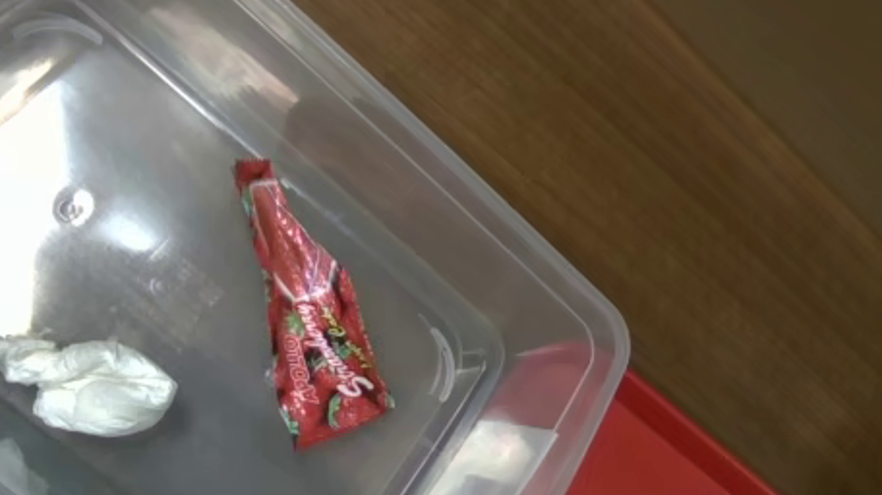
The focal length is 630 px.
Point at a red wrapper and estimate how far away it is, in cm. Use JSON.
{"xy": [327, 378], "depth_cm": 29.6}
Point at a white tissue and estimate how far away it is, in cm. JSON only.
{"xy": [103, 387], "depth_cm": 24.7}
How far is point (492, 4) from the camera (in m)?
0.386
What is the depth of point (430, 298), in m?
0.329
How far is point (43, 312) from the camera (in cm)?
27.3
